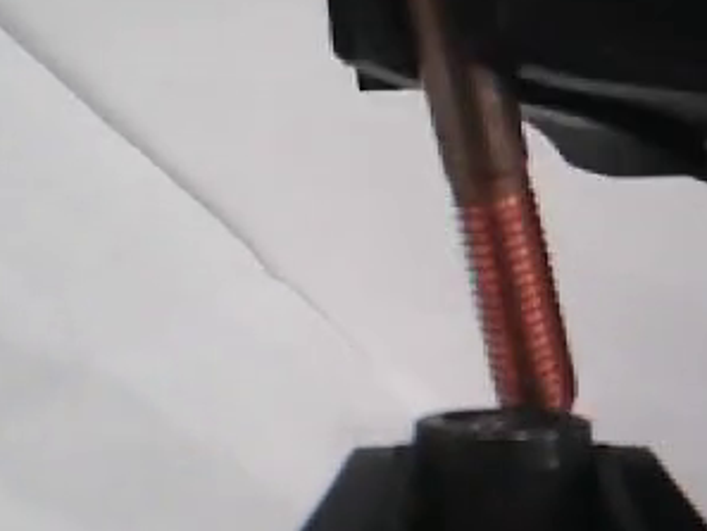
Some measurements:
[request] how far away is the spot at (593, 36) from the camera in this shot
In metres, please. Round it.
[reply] Looks like 0.14 m.
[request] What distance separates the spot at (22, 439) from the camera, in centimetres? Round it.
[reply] 57 cm from the camera.
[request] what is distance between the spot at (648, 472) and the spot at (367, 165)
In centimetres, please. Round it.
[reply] 68 cm
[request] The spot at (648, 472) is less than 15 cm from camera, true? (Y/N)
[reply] Y
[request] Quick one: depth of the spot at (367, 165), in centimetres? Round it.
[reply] Looks like 78 cm.
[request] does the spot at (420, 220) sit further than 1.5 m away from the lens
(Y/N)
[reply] N
